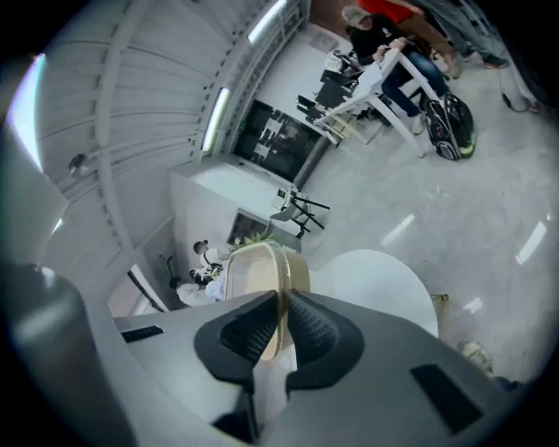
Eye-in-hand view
- farther from lens, pixel <216, 191> or pixel <265, 130>: pixel <265, 130>
- depth difference (pixel <231, 164> farther than pixel <198, 213>) (m): 0.94
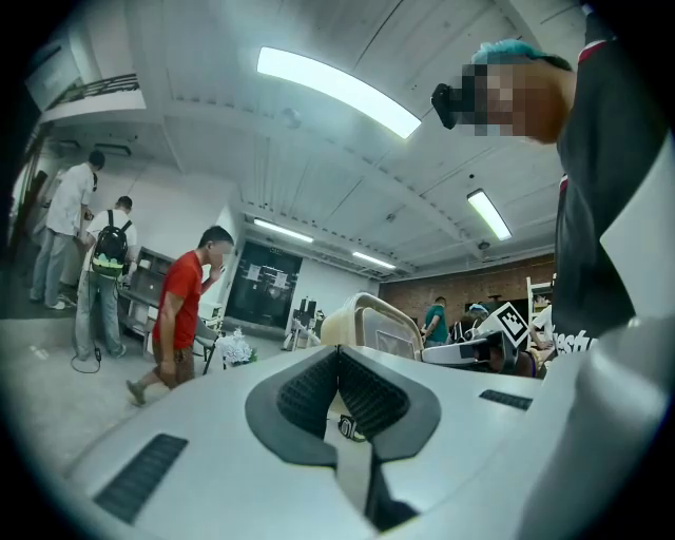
- farther from lens, pixel <258, 341> or pixel <334, 289>: pixel <334, 289>
- depth difference (pixel <220, 281> farther than pixel <480, 220>) (m): 0.91
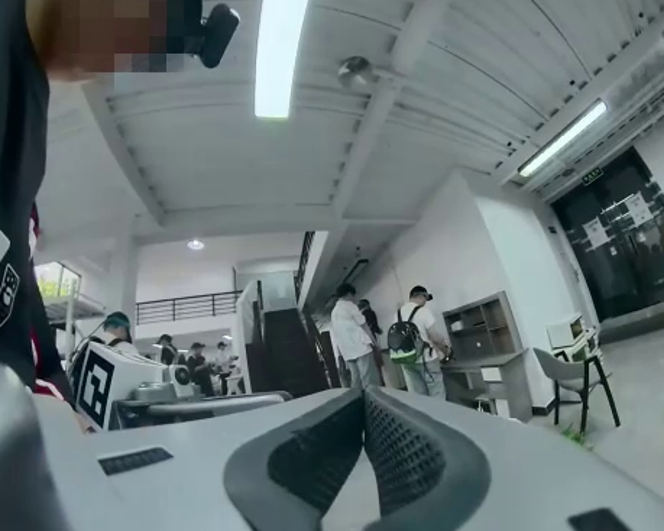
- farther from lens, pixel <434, 167> or pixel <169, 187>: pixel <434, 167>
- depth difference (pixel <201, 275> farther than pixel <355, 106>) (m): 6.87
